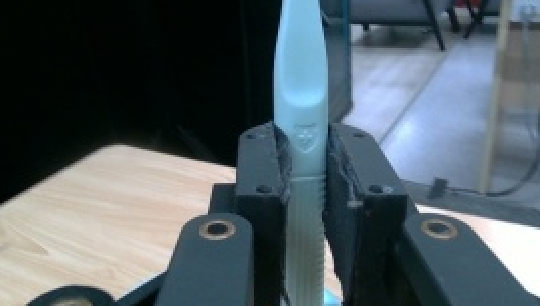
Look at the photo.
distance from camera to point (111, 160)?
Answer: About 56.1 cm from the camera.
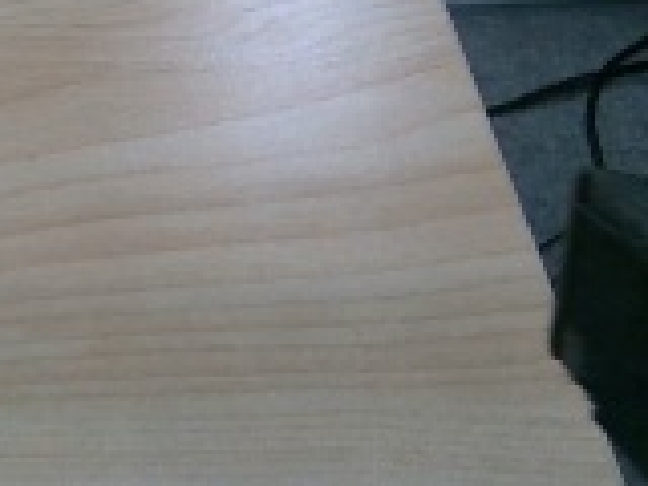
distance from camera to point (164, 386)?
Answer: About 14.3 cm from the camera.
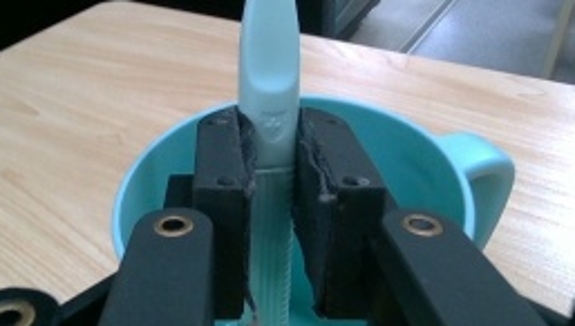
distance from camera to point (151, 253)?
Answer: About 6.5 cm from the camera.
